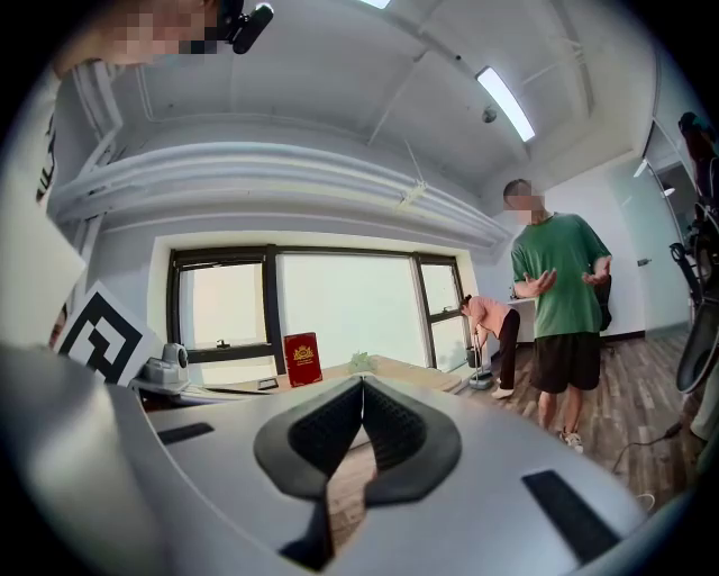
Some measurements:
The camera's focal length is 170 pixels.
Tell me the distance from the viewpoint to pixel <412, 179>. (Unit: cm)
120.2 centimetres.

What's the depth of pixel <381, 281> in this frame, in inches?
76.2 inches.

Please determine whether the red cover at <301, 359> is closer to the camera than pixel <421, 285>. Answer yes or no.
Yes.

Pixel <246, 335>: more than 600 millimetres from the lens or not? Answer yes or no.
Yes.

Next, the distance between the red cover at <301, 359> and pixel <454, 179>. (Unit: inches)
140.2 inches.

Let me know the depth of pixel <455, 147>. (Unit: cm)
194.6 centimetres.

